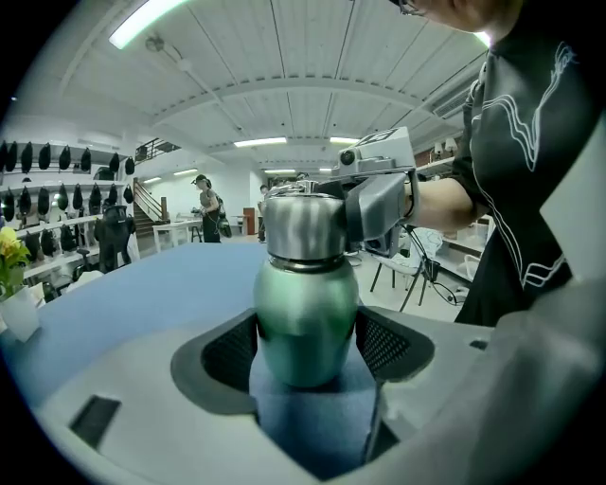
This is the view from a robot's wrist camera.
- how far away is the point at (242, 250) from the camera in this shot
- 17.8 inches.
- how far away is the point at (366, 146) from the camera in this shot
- 5.4 inches.
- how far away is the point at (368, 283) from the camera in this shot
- 67.6 inches.
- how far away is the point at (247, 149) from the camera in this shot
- 143.9 inches.
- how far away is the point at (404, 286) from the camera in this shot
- 62.0 inches.
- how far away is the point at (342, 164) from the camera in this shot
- 5.9 inches.
